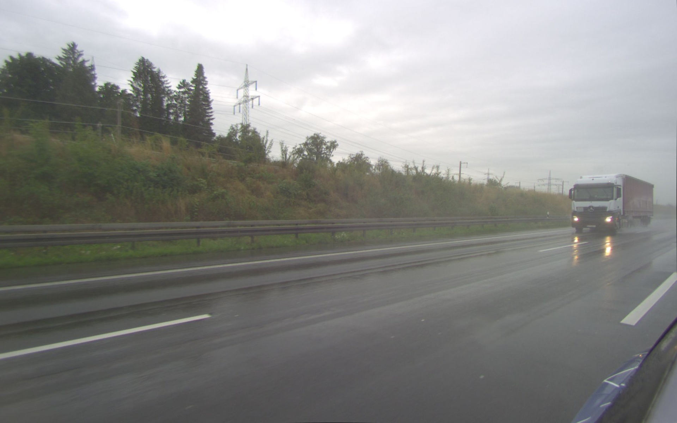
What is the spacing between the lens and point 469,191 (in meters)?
36.2

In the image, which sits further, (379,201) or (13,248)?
(379,201)

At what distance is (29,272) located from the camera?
867 cm

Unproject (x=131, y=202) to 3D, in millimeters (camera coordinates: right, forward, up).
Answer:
(-8212, 14181, 191)

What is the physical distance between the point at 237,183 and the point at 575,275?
14.8 metres

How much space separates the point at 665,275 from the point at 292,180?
16651 mm

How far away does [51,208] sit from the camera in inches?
490

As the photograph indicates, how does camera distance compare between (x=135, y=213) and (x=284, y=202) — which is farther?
(x=284, y=202)

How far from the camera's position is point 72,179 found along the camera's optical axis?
13.6 meters

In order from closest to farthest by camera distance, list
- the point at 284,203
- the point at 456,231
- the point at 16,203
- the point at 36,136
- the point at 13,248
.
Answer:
the point at 13,248, the point at 16,203, the point at 36,136, the point at 284,203, the point at 456,231

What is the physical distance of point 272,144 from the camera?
74.5 feet

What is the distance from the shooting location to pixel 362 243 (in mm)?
16684

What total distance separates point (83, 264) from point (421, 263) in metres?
8.78

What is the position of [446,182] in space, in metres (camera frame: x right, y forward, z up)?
(10.98, 34.00, 2.39)

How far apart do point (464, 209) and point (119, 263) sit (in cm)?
2523

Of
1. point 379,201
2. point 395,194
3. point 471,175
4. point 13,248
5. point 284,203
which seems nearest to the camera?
point 13,248

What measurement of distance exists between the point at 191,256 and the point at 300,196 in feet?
33.8

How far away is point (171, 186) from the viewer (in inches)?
622

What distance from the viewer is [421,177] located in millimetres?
30551

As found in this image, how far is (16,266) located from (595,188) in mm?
31809

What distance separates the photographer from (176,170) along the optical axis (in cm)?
1603

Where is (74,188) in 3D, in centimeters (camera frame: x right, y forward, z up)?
(-1016, 1372, 73)

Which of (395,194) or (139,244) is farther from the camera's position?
(395,194)
